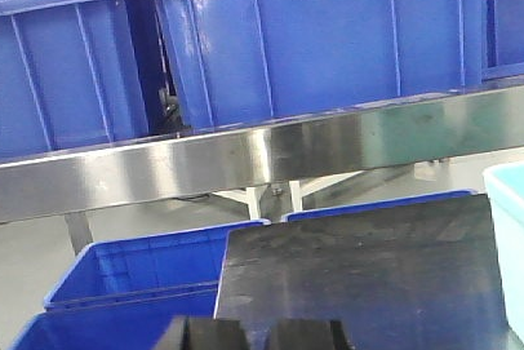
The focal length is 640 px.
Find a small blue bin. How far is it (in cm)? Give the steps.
Pixel: (320, 29)
Endpoints: (167, 54), (484, 0)
Size in the image = sqrt((484 - 167)**2 + (54 - 0)**2) = 322 px
Real size ~ 32.4 cm
Depth = focal length * real size / size in the image = 640 * 32.4 / 322 = 64.4 cm
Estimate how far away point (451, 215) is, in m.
0.599
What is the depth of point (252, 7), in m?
0.648
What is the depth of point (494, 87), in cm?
62.3
